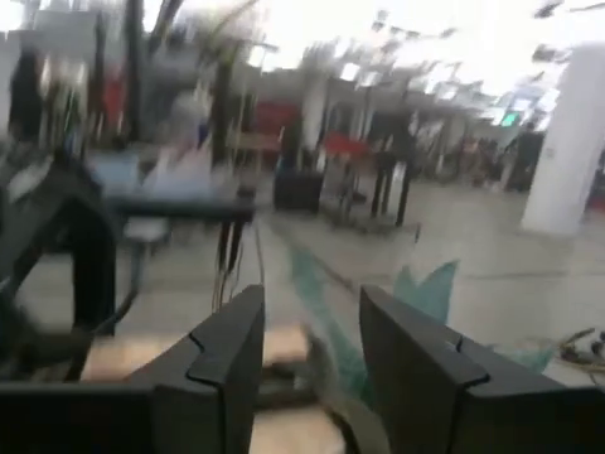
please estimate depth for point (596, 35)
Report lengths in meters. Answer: 4.177m
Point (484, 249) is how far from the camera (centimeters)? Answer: 417.5cm
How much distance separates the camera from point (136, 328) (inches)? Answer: 82.7in
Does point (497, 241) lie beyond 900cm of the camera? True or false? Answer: False
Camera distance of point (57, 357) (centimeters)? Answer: 27.0cm
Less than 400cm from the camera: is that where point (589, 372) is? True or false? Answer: True
